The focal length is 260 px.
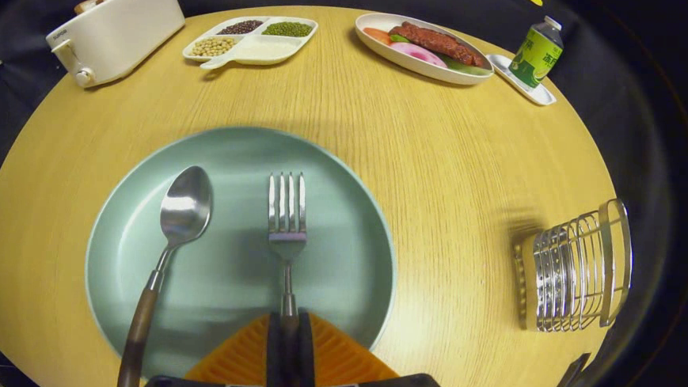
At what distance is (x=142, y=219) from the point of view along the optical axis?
0.143 m

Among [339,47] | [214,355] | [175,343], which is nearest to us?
[214,355]

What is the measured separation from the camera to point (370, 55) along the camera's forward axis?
288 mm

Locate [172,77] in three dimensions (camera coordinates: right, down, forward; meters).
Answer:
(-0.195, -0.171, 0.236)

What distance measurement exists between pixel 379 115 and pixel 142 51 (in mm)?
354

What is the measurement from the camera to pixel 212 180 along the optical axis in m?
0.169

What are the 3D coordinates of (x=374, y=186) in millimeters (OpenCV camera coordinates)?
(23, -6, 193)

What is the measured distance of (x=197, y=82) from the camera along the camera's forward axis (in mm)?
232

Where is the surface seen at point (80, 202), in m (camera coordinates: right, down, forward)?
(-0.240, 0.002, 0.147)

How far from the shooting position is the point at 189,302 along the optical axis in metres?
0.128

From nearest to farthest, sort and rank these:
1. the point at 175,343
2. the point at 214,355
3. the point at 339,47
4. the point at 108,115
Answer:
the point at 214,355, the point at 175,343, the point at 108,115, the point at 339,47

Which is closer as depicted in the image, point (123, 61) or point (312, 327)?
point (312, 327)

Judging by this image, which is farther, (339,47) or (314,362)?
(339,47)

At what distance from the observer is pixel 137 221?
14.2cm

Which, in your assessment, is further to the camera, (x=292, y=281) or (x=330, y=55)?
(x=330, y=55)

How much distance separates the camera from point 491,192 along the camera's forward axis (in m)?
0.207

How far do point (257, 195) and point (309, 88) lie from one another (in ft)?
0.468

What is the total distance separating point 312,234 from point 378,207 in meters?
0.046

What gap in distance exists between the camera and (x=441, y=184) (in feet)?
0.664

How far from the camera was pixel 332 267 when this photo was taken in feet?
0.504

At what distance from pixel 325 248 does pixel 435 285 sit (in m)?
0.082

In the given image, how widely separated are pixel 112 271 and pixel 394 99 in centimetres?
30.0

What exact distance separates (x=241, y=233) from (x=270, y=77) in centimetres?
19.4
